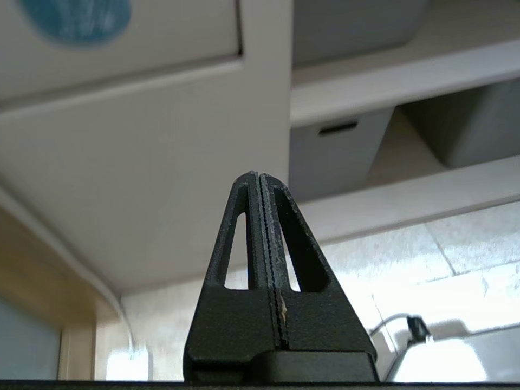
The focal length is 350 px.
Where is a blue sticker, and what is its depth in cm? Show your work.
Pixel: (79, 22)
Edges: (33, 22), (128, 22)
Size in pixels = 128 - 33 = 95 px
Actual size ≈ 8.6 cm
Depth = focal length × actual size / size in pixels = 350 × 8.6 / 95 = 31.7 cm
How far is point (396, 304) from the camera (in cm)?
76.1
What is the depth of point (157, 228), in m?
0.63
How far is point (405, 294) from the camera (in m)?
0.77
